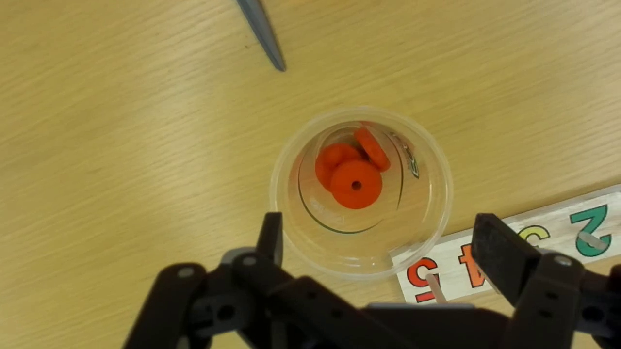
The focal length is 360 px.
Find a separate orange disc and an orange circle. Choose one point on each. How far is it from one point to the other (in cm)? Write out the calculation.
Separate orange disc: pixel (356, 176), depth ≈ 26.4 cm
Orange circle: pixel (337, 153), depth ≈ 26.1 cm
Gap in the image plane ≈ 2.2 cm
Depth gap = 26.4 − 26.1 = 0.3 cm
Straight-line distance = √(gap in the image plane² + depth gap²) = √(2.2² + 0.3²) = 2.2 cm
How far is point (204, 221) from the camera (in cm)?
30.9
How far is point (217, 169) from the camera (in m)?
0.30
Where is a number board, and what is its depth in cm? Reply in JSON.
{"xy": [555, 226], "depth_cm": 28.5}
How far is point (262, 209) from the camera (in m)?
0.30
